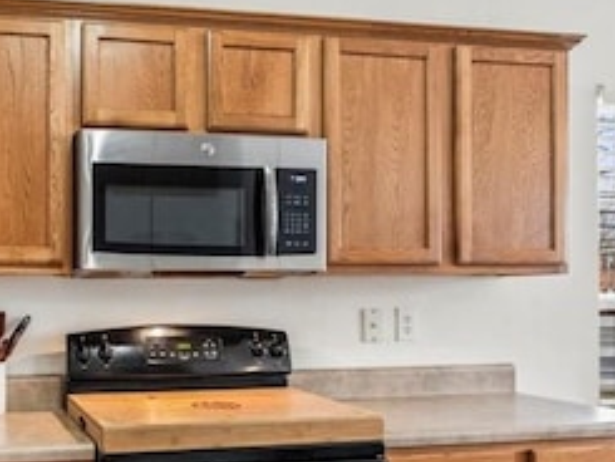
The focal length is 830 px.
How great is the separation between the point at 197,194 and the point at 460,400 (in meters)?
1.23

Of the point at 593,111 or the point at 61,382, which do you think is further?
the point at 593,111

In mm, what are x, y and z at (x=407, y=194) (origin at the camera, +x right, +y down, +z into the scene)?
(296, -107, 2801)

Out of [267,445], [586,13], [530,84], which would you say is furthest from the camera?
[586,13]

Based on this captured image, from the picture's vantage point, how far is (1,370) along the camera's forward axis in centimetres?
235

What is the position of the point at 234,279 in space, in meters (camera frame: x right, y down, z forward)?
(-0.25, 0.17, 2.85)

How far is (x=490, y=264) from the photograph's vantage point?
2916 millimetres

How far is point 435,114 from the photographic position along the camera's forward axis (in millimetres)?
2850

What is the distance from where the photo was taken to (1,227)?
2244 mm

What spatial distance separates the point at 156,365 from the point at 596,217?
1818 mm

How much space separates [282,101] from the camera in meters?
2.62

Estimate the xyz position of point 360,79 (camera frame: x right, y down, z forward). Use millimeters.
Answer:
(144, -463, 2746)

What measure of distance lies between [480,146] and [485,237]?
289 mm

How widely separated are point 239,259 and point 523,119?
1.08 m

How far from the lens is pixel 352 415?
225 cm

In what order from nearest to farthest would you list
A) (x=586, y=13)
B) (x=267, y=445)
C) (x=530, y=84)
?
(x=267, y=445) → (x=530, y=84) → (x=586, y=13)

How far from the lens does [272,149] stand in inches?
100

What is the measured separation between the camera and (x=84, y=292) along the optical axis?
2.63 metres

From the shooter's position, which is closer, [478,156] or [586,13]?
[478,156]

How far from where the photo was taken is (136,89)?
2436 millimetres

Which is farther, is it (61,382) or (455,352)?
(455,352)

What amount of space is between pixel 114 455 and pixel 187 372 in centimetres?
68

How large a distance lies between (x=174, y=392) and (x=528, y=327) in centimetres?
143
